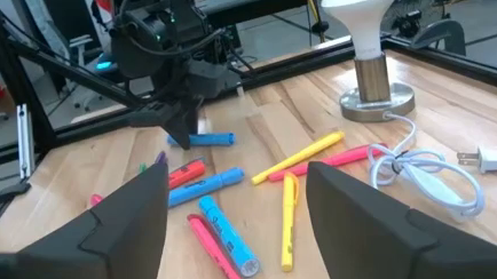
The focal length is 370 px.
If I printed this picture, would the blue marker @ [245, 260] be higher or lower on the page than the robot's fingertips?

Lower.

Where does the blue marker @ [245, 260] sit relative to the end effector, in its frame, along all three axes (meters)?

Right: 0.023 metres / down: 0.168 metres / forward: 0.152 metres.

